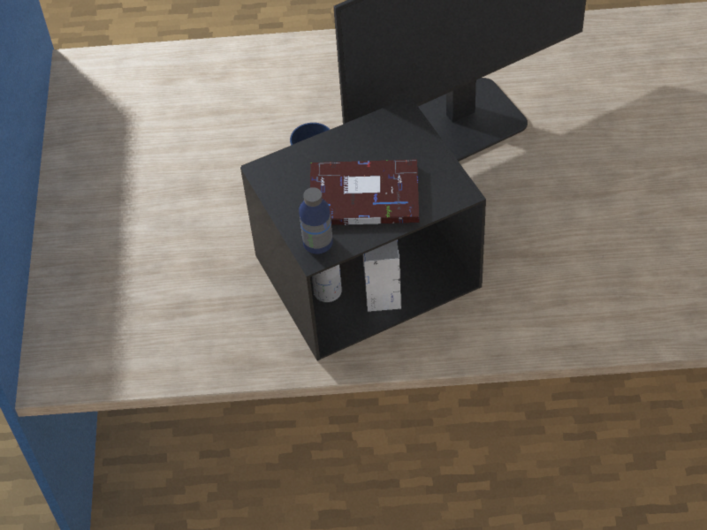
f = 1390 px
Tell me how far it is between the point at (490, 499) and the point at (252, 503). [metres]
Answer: 0.53 metres
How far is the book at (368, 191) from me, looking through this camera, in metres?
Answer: 2.42 metres
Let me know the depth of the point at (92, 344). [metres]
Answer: 2.60 metres
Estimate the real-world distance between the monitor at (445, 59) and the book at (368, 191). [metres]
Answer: 0.41 metres
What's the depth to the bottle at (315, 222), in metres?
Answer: 2.30 metres
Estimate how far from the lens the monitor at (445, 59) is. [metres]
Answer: 2.70 metres
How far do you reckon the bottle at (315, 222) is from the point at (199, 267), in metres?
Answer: 0.47 metres
